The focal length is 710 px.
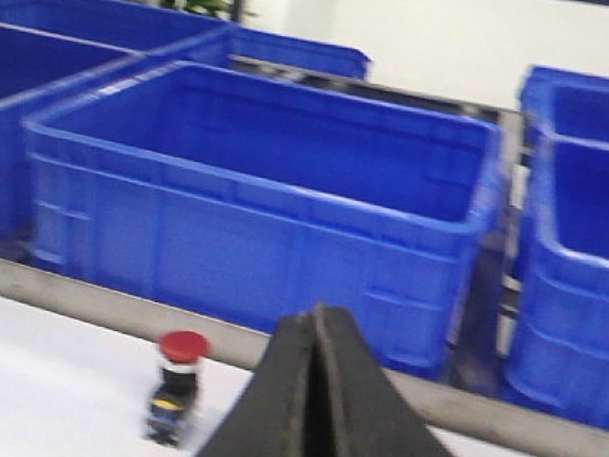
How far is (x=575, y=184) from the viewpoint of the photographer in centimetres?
82.4

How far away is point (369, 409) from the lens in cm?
8.5

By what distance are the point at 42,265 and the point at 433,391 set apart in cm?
39.1

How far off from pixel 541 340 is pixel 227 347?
0.894 feet

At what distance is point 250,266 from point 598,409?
0.308 m

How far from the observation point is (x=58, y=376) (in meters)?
0.598

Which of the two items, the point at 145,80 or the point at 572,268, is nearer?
the point at 572,268

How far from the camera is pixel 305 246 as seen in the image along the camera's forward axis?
2.000 ft

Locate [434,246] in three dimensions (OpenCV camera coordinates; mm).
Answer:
(104, 14, 573)

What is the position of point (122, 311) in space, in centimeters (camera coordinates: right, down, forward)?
(-17.2, 7.8, 68.2)

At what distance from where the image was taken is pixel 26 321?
67.3cm

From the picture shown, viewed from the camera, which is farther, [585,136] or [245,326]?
[585,136]

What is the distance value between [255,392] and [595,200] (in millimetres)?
812

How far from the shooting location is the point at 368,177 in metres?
0.890

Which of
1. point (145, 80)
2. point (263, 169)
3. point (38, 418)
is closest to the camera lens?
point (38, 418)

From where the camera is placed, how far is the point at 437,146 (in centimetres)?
85.1

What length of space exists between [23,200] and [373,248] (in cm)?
40.3

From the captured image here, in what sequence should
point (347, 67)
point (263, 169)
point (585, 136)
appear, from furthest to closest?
point (347, 67) > point (585, 136) > point (263, 169)

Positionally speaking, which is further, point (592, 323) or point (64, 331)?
point (64, 331)

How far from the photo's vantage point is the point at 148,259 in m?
0.667

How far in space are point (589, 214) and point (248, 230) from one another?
43.6 centimetres

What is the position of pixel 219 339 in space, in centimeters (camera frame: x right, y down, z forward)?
(-7.8, 10.1, 66.3)

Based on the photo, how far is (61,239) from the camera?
2.256ft
